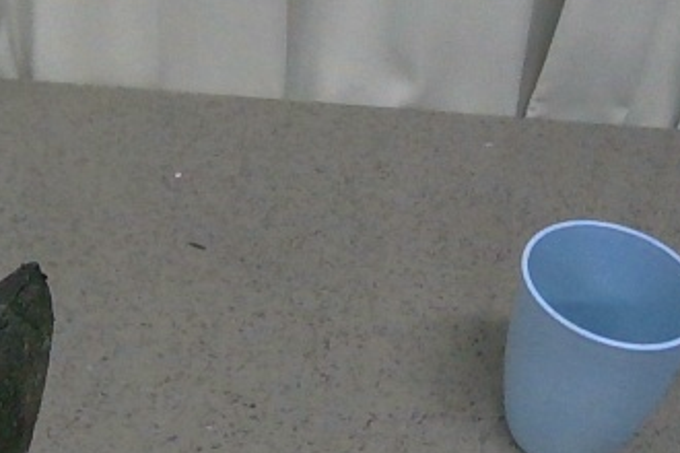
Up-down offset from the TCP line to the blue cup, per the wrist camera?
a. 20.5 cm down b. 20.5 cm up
a
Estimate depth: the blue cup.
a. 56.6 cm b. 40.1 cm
b
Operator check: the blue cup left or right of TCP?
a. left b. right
b
